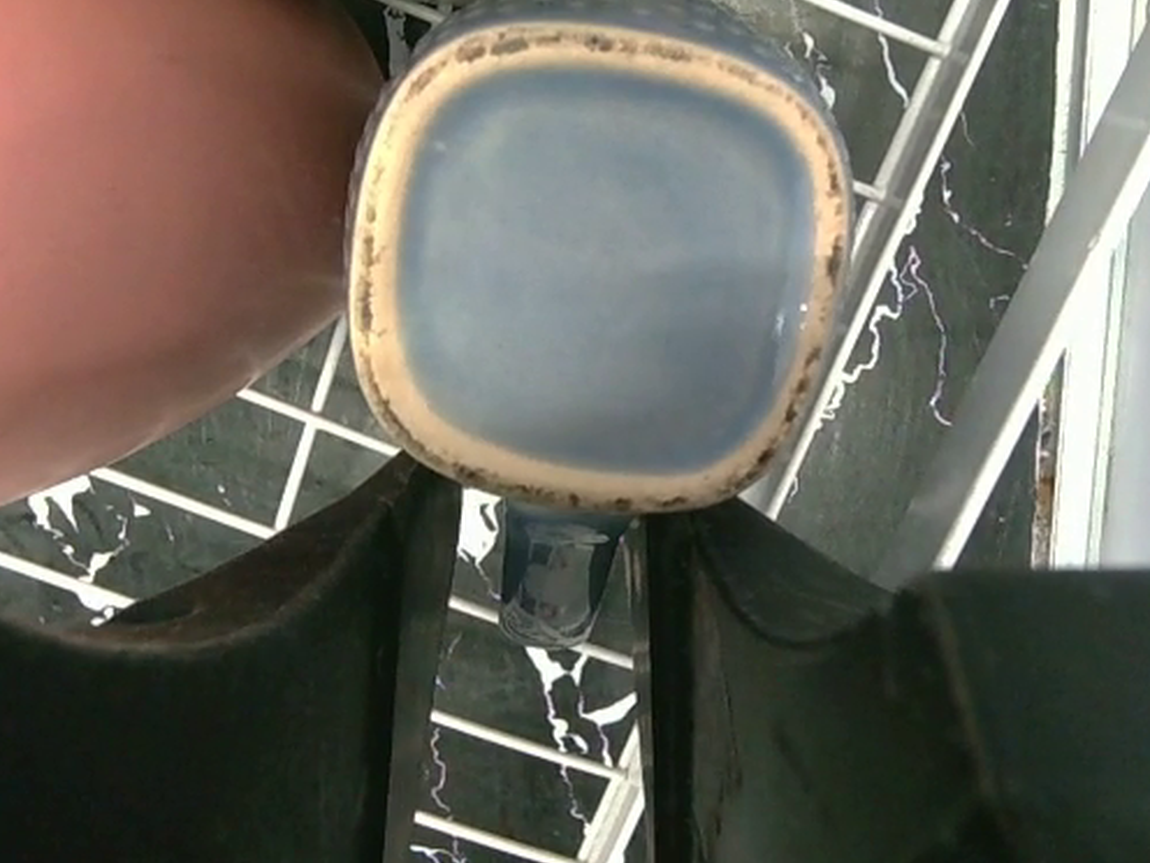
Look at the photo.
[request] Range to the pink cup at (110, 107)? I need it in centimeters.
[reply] 8.1 centimeters
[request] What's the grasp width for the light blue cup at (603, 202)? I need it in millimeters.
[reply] 49 millimeters
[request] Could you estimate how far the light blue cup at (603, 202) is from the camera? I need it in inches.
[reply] 3.1 inches
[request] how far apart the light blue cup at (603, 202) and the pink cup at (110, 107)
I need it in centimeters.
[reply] 4.5 centimeters
